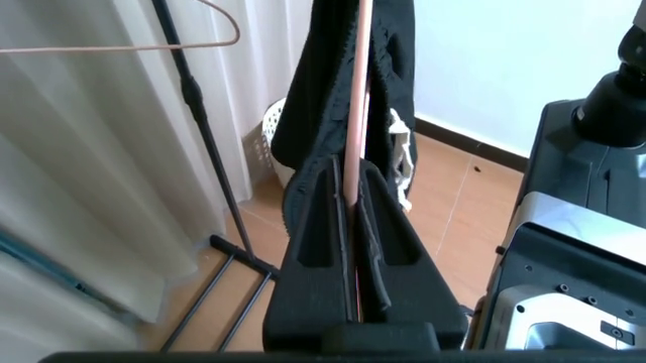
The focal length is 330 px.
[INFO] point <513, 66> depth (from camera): 1.29 metres
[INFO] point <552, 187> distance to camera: 0.41 metres
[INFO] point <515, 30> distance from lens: 1.20 metres
